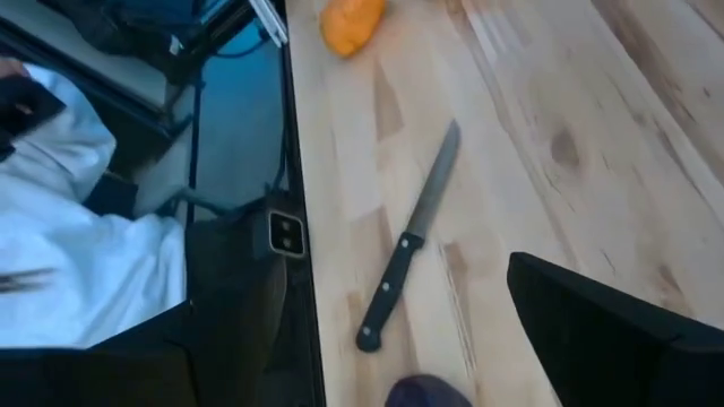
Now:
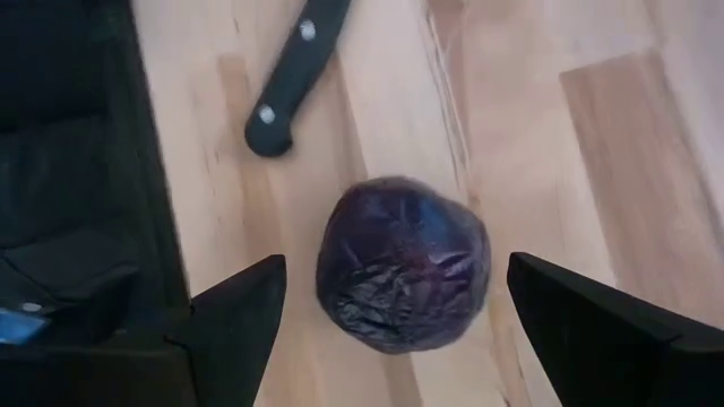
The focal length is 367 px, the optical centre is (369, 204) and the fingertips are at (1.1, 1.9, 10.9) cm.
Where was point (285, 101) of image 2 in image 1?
[375, 323]
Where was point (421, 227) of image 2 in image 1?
out of view
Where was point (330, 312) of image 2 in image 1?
out of view
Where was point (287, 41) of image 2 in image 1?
[375, 292]
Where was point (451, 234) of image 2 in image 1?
out of view
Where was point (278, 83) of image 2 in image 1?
[371, 314]
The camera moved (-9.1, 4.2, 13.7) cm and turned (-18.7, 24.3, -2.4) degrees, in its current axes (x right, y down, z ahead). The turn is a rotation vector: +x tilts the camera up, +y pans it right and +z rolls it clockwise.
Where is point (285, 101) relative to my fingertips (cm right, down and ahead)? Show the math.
Same point in image 1: (375, 323)
Lens distortion: small
Corrected for the turn = (375, 323) rotated by (18.7, -24.3, 2.4) degrees = (210, 199)
Shift in y = 199 - 101 = 98 px
Pixels from centre = 199 - 204 = -5 px
Depth = (focal length * move down - pixels from centre * move ahead) / shift = (367 * 4.2 - (-5) * 13.7) / 98 = (1541.4 - (-68.5)) / 98 = 1609.9 / 98 = 16.4 cm
Right of the camera = (x - centre x) * depth / focal length = (285 - 369) * 16.4 / 367 = -3.8 cm
Down from the camera = (y - centre y) * depth / focal length = (101 - 204) * 16.4 / 367 = -4.6 cm
From the fingertips = (right, down, depth) - fingertips = (-3.8, -4.6, 16.4) - (1.1, 1.9, 10.9) = (-4.9, -6.5, 5.5) cm
Between the fingers? no
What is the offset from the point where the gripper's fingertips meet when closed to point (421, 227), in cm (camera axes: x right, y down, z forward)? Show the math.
Same point in image 1: out of view, so can't triangulate
Estimated depth ≈ 11.7 cm
Right of the camera = (x - centre x) * depth / focal length = (421 - 369) * 11.7 / 367 = 1.7 cm
Down from the camera = (y - centre y) * depth / focal length = (227 - 204) * 11.7 / 367 = 0.7 cm
From the fingertips = (right, down, depth) - fingertips = (1.7, 0.7, 11.7) - (1.1, 1.9, 10.9) = (0.6, -1.2, 0.8) cm
Between the fingers? maybe
